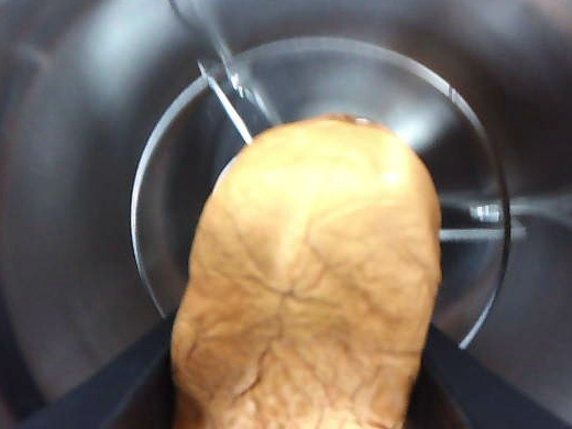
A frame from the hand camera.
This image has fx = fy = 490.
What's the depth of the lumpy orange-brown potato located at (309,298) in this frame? 0.08 m
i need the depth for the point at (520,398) 0.08 m
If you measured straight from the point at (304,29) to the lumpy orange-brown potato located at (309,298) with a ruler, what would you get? 0.08 m
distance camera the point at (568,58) 0.13 m
